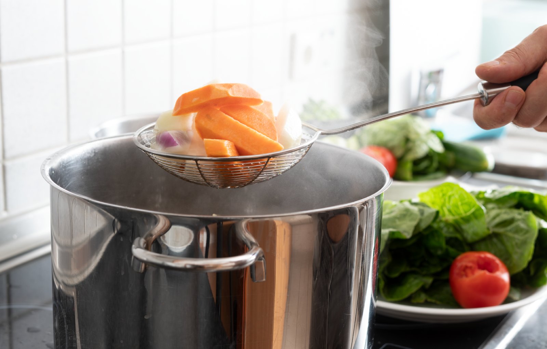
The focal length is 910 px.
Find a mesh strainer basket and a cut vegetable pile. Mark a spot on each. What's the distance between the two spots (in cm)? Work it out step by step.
Mesh strainer basket: pixel (223, 166), depth ≈ 68.2 cm
Cut vegetable pile: pixel (225, 124), depth ≈ 67.7 cm
Gap in the image plane ≈ 3.1 cm
Depth gap = 68.2 - 67.7 = 0.5 cm
Distance = √(gap in the image plane² + depth gap²) = √(3.1² + 0.5²) = 3.1 cm
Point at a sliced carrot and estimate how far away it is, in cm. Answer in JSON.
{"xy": [215, 98], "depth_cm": 67.7}
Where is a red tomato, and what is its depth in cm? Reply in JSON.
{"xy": [478, 279], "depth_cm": 79.4}
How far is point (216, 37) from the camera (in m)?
1.072
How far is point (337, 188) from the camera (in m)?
0.729
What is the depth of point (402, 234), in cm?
82.9
